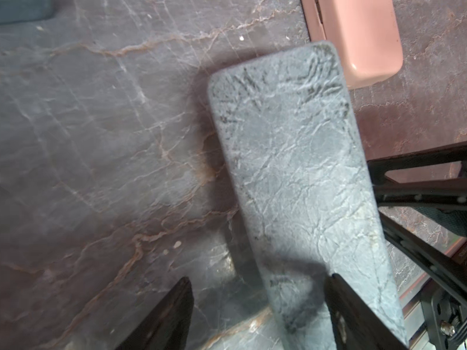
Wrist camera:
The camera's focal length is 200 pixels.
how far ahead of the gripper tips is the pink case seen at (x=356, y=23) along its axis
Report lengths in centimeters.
10.4 centimeters
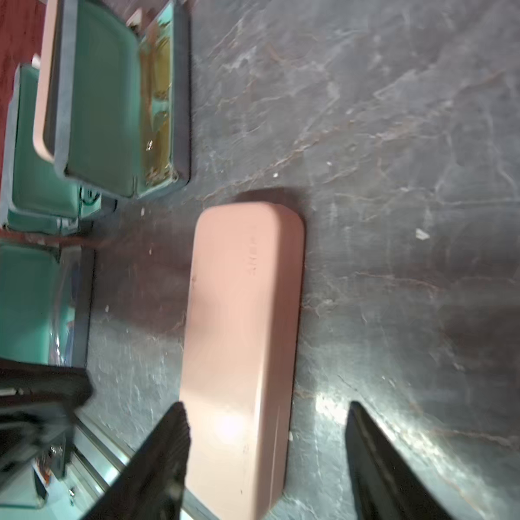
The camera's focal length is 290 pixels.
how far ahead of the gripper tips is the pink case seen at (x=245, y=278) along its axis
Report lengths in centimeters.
7.6 centimeters
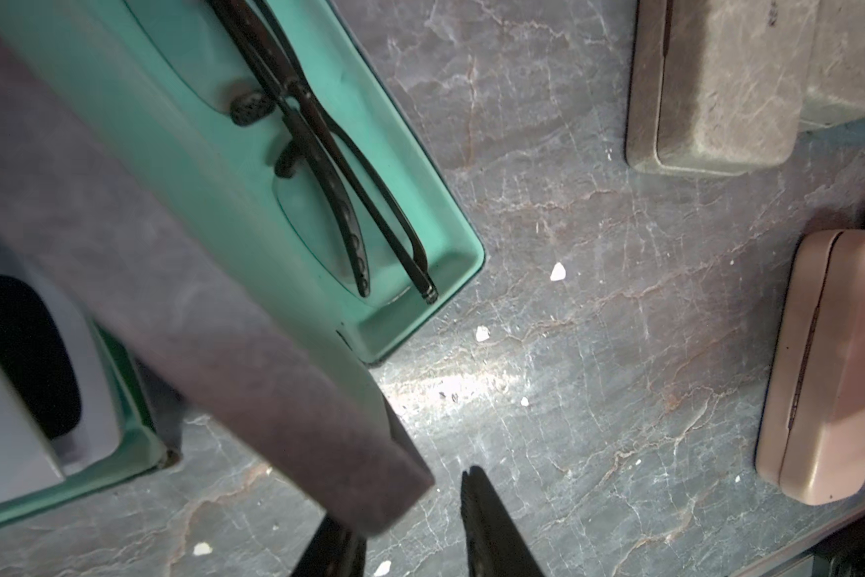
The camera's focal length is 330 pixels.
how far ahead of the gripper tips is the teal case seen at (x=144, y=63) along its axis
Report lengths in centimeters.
6.2 centimeters
